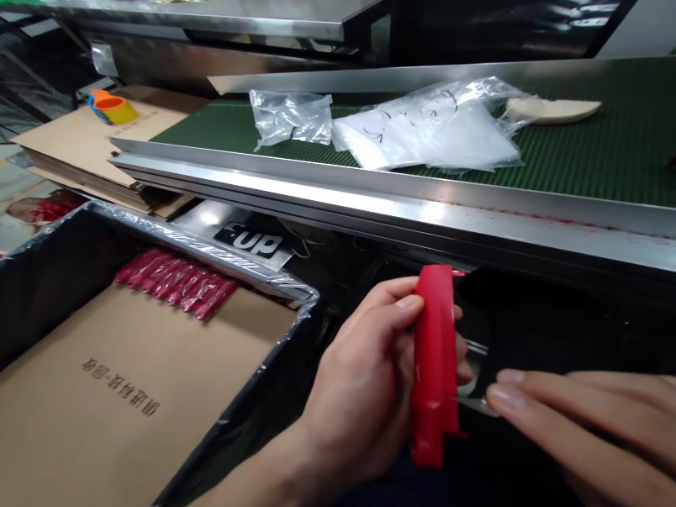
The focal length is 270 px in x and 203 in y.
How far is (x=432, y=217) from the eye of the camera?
26.2 centimetres

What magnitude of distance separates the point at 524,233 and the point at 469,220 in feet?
0.157

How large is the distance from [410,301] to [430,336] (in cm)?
2.6

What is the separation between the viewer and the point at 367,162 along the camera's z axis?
0.327 metres

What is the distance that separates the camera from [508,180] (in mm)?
275

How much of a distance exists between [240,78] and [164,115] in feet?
1.019

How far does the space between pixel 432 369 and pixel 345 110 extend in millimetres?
503

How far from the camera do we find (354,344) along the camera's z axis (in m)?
0.138

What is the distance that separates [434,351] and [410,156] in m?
0.283

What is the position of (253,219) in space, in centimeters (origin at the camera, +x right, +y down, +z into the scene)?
(-20.4, -11.3, 65.8)

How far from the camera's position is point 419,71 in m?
0.459

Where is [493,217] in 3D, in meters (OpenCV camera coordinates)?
(0.147, -0.045, 0.244)

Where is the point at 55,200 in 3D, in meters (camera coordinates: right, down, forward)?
(-1.114, -0.280, 1.095)

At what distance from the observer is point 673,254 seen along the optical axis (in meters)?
0.190

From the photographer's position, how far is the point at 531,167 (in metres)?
0.278

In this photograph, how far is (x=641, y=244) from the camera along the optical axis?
0.656 feet

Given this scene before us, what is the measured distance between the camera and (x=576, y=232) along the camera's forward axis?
0.218 m
